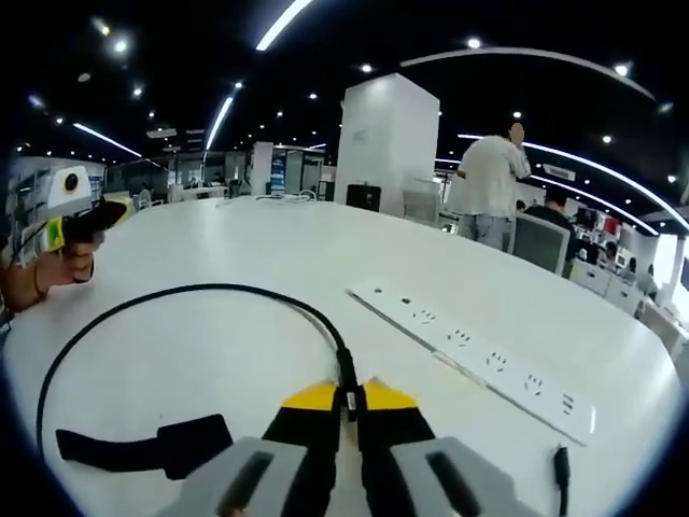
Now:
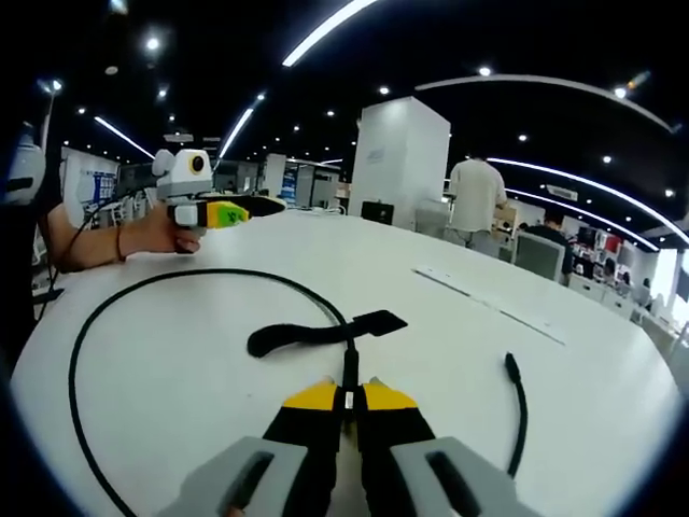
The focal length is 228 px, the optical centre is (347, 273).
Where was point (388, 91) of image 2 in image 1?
[371, 68]
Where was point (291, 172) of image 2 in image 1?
[279, 159]
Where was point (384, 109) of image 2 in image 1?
[368, 88]
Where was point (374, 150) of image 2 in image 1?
[358, 131]
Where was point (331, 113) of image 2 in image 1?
[313, 96]
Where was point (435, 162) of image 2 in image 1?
[424, 141]
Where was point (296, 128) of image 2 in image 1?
[280, 114]
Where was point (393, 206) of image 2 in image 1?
[380, 188]
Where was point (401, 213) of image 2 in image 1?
[388, 195]
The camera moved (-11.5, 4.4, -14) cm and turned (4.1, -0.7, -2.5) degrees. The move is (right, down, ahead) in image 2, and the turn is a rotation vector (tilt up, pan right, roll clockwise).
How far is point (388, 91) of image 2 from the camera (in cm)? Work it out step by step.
Match in image 1: (371, 68)
Lens distortion: too large to triangulate
Depth ≈ 243.7 cm
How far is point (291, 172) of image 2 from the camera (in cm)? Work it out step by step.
Match in image 1: (279, 159)
Lens distortion: too large to triangulate
Depth ≈ 568.5 cm
